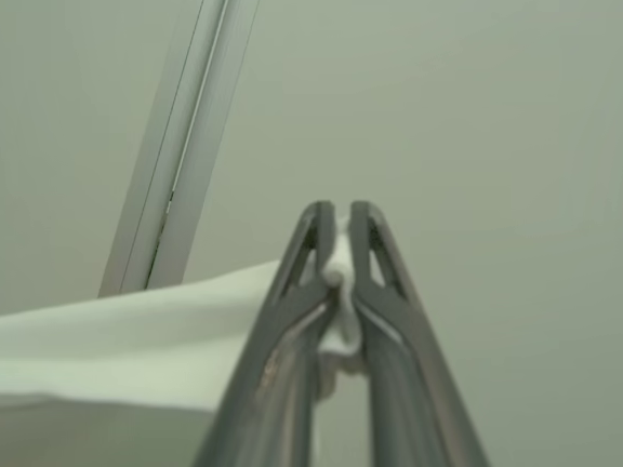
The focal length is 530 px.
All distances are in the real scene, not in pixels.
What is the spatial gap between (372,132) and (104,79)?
11.09 inches

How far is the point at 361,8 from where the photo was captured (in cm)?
54.0

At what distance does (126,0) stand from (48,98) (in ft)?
0.428

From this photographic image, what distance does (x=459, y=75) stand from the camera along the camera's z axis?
52.9 cm

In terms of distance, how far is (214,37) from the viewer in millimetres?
550

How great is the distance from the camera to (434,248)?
0.522 metres

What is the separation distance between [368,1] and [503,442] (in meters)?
0.460

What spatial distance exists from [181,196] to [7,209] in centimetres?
17.1

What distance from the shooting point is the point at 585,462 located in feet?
1.627

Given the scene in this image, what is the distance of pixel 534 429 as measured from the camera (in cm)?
50.2

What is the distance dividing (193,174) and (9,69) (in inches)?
8.71

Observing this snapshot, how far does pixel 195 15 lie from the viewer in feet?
1.787

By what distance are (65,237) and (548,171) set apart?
487 mm

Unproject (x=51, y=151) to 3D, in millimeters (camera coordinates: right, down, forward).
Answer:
(-262, -84, 545)

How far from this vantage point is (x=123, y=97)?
1.795 ft

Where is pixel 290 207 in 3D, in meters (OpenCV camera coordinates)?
(-0.021, -0.028, 0.534)

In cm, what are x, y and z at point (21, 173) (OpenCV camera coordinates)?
(-29.0, -6.1, 54.4)

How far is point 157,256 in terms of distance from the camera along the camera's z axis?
1.779 ft
